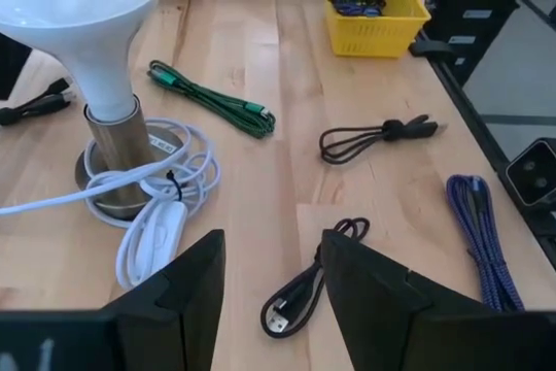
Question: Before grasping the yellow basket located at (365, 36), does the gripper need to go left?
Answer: nope

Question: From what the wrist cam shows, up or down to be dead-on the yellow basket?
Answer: up

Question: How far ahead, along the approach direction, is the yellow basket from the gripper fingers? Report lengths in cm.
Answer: 35.5

